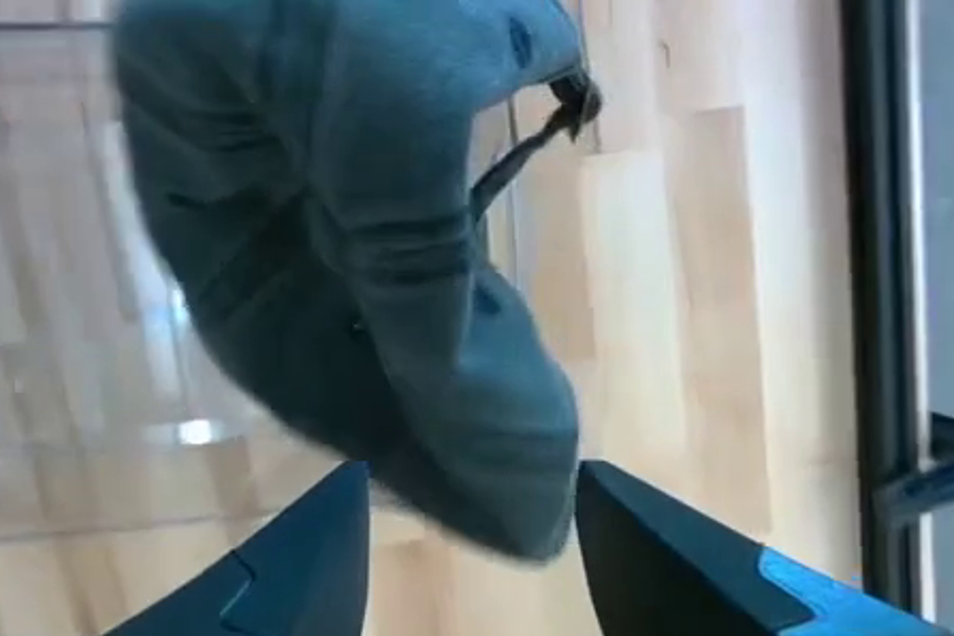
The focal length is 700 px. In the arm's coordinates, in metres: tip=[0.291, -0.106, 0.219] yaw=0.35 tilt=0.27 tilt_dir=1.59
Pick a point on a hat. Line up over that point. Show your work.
Hat: at (361, 257)
Going straight down, the gripper lands at: (456, 451)
Offset right in the image ≈ -0.019 m
Offset up in the image ≈ 0.040 m
Image right, in the arm's axes = (cos(yaw), sin(yaw)) = (cos(0.35), sin(0.35)) = (0.939, 0.343)
Image up, in the arm's axes = (-sin(yaw), cos(yaw)) = (-0.343, 0.939)
Move = offset right × image right + offset up × image up = -0.019 × (0.939, 0.343) + 0.040 × (-0.343, 0.939) = (-0.032, 0.031) m
New position = tip + move = (0.291, -0.106) + (-0.032, 0.031) = (0.259, -0.075) m
Length of the move = √((-0.032)² + 0.031²) = 0.045 m
Lined up to begin with (within 0.02 m)? 0.045 ≥ 0.02, so no
